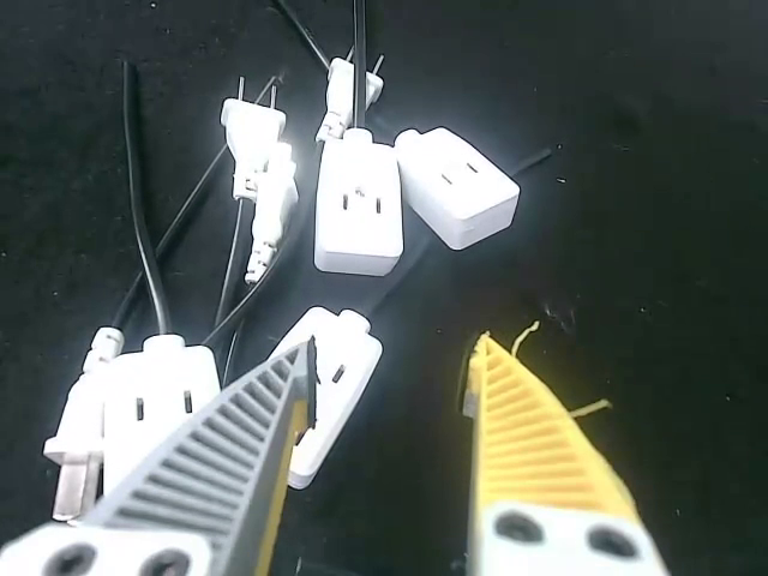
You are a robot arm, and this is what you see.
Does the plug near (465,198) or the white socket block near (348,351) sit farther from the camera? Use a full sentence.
Of the plug near (465,198) and the white socket block near (348,351), the more remote from the camera is the plug.

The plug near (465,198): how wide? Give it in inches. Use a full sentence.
A grasp on the plug near (465,198) requires a jaw opening of about 1.4 in.

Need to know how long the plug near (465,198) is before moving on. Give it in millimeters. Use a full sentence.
Tip to tip, the plug near (465,198) measures about 58 mm.

